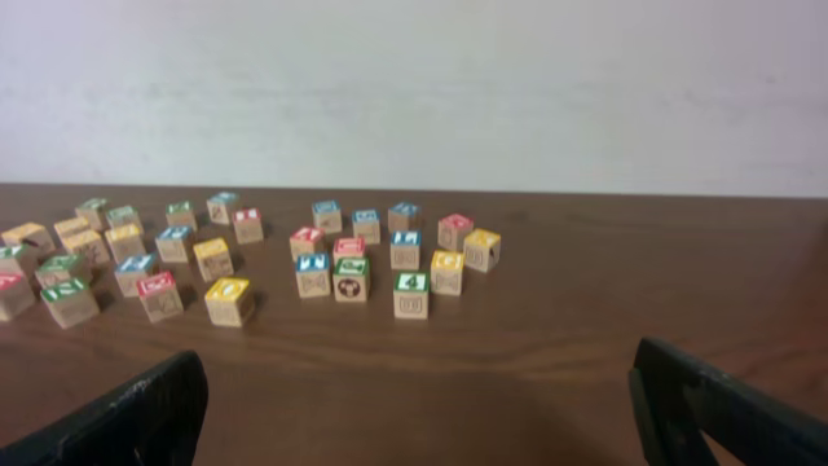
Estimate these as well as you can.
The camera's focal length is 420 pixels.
**Question:** Would denying that the block @ (x=67, y=297) is to the right of the cube @ (x=412, y=282) be a mistake?
**Answer:** No.

**Question:** If the cube @ (x=412, y=282) were spun around to face directly away from the block @ (x=67, y=297), which side of the picture would it be facing, left or right?
**Answer:** Right.

